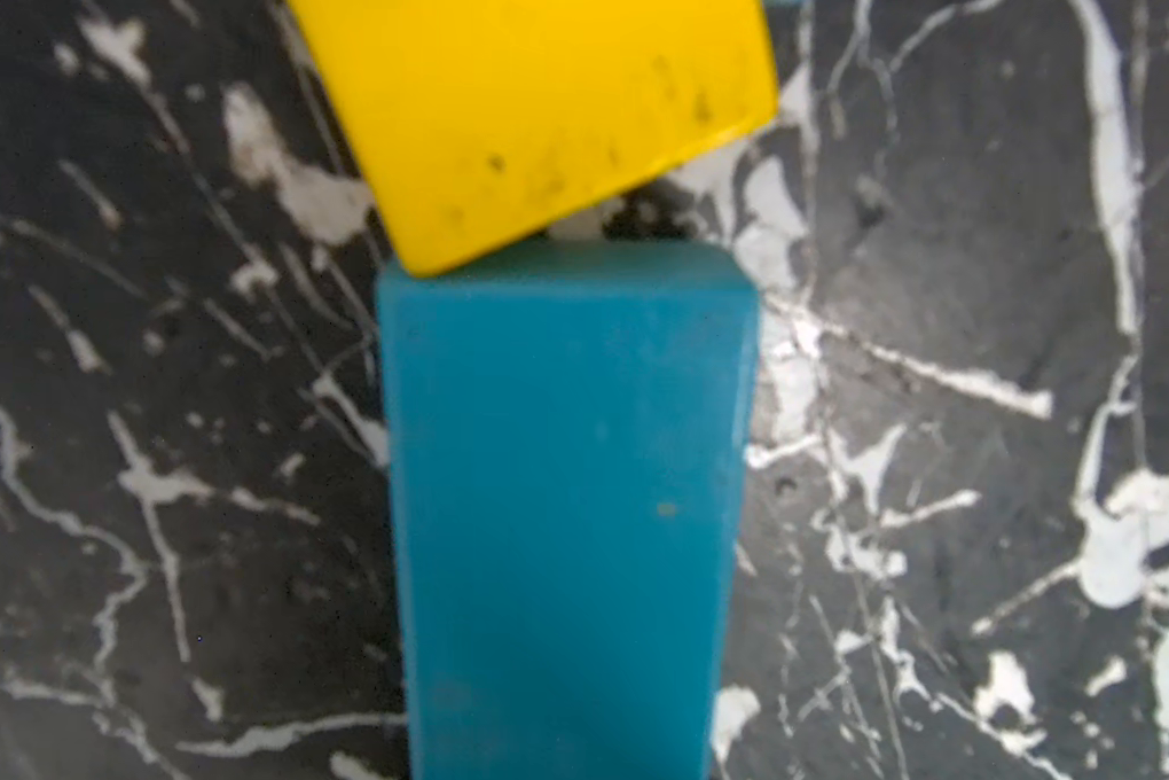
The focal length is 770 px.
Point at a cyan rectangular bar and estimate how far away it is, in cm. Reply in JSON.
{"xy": [549, 611], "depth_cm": 6.7}
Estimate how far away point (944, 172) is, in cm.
7.2
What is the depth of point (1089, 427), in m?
0.09
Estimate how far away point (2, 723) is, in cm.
8.2
